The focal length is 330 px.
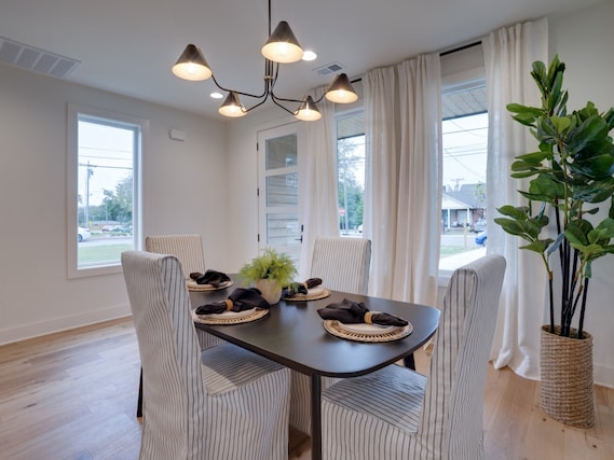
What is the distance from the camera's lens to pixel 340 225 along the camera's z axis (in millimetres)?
3666

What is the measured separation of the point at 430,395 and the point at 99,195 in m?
4.05

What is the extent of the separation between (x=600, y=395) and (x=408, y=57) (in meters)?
2.98

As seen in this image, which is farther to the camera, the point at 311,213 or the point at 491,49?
the point at 311,213

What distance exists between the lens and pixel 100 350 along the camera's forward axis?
2.97m

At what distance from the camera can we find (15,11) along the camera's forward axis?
7.51 ft

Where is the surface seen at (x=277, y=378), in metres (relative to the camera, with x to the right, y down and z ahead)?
(-0.13, 0.65, 1.44)

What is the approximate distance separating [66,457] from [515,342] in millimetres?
2984

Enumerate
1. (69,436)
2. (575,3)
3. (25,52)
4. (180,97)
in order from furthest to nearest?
1. (180,97)
2. (25,52)
3. (575,3)
4. (69,436)

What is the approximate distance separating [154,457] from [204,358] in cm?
42

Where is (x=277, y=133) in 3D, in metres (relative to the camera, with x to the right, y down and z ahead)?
(-0.37, -1.24, 4.24)

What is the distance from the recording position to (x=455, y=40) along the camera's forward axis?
2737mm

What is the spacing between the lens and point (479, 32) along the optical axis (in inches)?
104

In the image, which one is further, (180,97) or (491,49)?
(180,97)

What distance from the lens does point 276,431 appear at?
1473mm

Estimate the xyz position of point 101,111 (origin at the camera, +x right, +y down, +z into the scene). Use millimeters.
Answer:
(-2308, -1336, 3723)

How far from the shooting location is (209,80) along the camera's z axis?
3450 millimetres

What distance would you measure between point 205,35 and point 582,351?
132 inches

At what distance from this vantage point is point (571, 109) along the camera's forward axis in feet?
8.00

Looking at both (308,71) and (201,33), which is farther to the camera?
(308,71)

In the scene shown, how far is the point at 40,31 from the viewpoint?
2.55 m

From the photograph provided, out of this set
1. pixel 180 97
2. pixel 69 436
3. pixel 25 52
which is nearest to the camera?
pixel 69 436

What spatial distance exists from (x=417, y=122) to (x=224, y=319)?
242 centimetres
